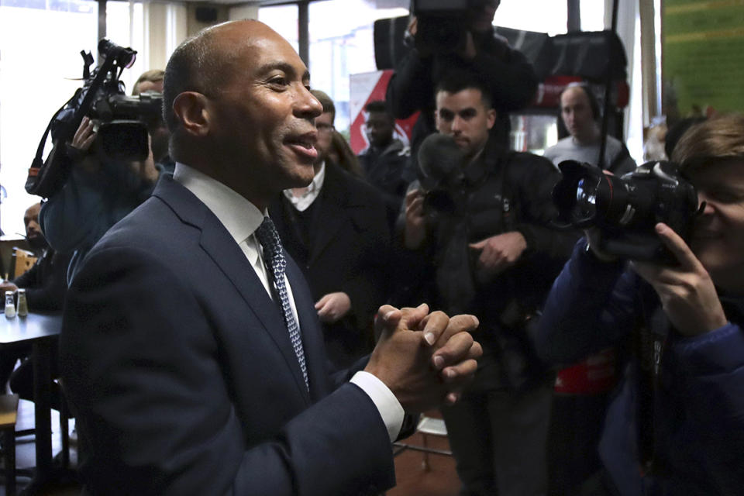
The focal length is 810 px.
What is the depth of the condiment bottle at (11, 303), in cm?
347.3
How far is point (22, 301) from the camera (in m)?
3.529
